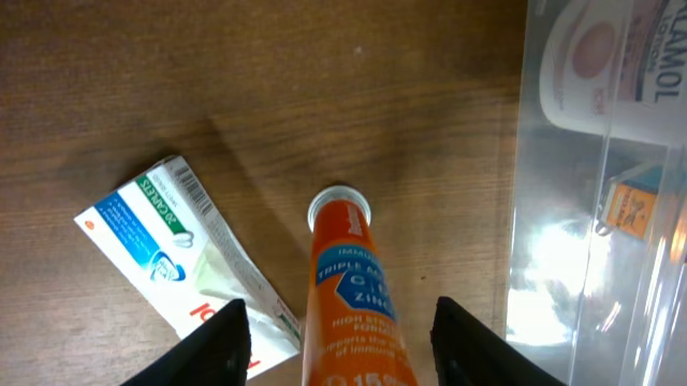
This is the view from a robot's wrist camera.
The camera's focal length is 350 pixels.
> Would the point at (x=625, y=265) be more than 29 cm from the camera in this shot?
No
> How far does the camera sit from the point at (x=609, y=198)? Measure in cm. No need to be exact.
13 cm
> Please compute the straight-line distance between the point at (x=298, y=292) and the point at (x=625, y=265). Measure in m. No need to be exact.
0.16 m
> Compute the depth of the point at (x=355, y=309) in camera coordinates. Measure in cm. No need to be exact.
9 cm
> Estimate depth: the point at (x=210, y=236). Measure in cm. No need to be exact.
17 cm
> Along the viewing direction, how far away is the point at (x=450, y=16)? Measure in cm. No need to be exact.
17 cm
